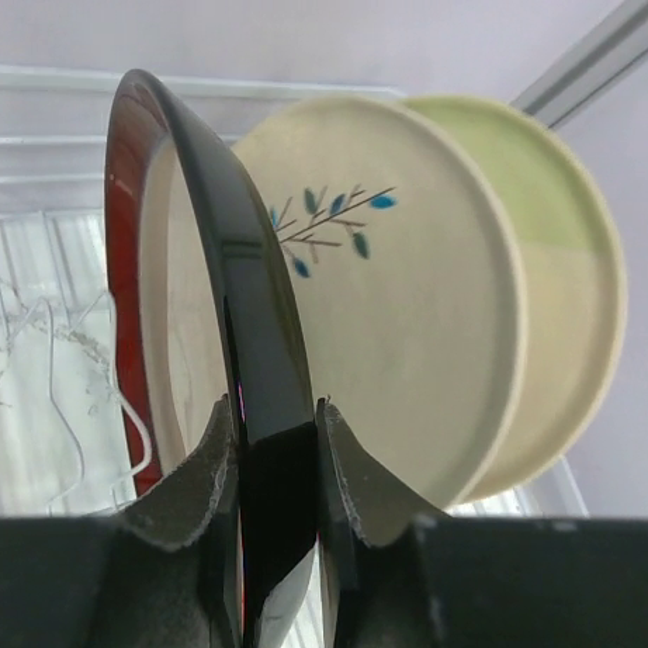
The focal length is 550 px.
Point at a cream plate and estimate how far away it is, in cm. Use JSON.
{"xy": [555, 207], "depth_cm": 24.4}
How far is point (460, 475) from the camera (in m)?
0.21
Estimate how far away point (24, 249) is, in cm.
32.4
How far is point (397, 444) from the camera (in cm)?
23.4
